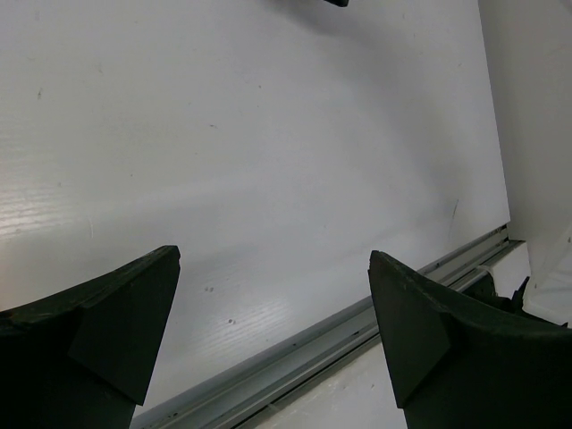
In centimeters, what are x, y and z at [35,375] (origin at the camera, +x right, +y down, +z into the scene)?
(-4.8, 3.0, 6.6)

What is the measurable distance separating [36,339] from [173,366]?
0.912 feet

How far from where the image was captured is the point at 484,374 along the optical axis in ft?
0.206

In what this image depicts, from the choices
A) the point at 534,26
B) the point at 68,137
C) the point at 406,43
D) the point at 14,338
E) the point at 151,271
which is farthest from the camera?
the point at 534,26

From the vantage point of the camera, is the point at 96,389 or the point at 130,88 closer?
the point at 96,389

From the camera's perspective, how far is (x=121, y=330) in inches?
3.95

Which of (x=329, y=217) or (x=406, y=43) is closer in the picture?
(x=329, y=217)

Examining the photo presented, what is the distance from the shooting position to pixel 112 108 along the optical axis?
29.5 centimetres

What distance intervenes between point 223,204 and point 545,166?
729 millimetres

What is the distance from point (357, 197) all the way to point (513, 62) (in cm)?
56.7

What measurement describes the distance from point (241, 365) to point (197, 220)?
155 mm

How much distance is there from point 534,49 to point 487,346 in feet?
2.896

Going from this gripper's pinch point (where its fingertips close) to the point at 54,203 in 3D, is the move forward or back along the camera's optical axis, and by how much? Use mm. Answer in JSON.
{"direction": "forward", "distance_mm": 117}

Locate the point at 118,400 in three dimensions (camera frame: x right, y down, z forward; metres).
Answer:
(-0.048, 0.052, 0.099)

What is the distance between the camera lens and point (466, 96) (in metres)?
0.674

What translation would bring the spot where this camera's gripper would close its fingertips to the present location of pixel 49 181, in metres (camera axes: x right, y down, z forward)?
(-0.175, -0.044, 0.117)

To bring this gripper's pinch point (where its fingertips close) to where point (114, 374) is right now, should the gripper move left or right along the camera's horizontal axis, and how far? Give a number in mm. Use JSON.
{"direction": "left", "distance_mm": 42}

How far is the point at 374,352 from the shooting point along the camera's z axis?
1.531ft

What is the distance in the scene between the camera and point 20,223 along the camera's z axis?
0.833 ft

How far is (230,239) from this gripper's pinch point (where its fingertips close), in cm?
21.2

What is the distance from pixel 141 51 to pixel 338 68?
0.254 m

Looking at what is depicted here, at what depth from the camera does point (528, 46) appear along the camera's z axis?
0.717m

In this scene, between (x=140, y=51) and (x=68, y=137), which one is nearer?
(x=68, y=137)

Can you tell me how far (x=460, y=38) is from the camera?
0.675 m

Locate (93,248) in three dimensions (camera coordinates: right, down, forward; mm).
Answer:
(-155, 25, 281)

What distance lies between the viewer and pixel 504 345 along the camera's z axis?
5.7cm

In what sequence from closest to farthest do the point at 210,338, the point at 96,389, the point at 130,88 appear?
the point at 96,389 < the point at 130,88 < the point at 210,338
